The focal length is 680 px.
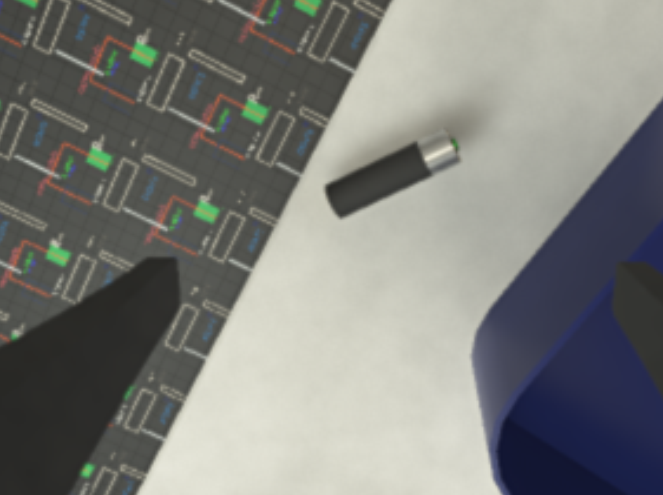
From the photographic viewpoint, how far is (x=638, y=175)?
0.22 meters

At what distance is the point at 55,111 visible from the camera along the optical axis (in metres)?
1.01

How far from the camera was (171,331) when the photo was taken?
1.12 m

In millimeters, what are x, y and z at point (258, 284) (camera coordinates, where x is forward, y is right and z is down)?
(278, -29, 14)

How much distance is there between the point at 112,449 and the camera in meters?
1.22

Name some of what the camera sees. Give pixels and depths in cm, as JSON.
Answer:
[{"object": "battery", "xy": [392, 173], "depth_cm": 24.2}]

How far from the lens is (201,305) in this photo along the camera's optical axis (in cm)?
110.3

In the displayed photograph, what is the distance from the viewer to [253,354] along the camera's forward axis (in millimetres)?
290

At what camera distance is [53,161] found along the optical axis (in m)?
1.04

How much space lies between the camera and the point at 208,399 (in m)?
0.30

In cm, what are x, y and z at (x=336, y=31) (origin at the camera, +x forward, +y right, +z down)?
(92.8, 0.7, -30.3)
